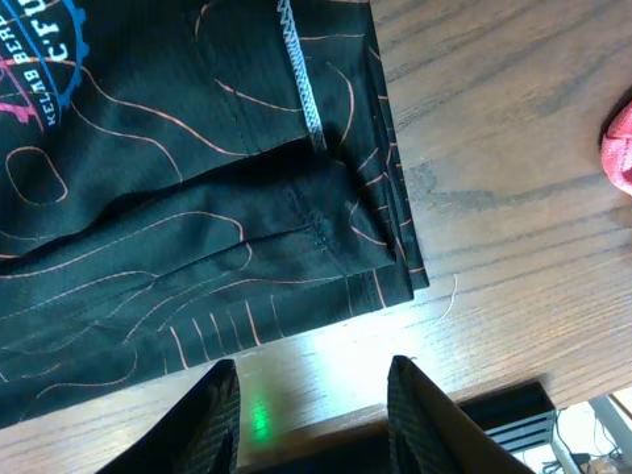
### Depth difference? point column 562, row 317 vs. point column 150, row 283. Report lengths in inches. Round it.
About 3 inches

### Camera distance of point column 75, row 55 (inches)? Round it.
About 4 inches

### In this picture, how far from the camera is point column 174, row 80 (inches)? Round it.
About 4 inches

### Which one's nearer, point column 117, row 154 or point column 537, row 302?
Point column 117, row 154

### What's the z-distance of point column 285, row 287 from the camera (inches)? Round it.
About 7 inches

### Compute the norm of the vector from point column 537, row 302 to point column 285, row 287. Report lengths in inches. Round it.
About 6 inches

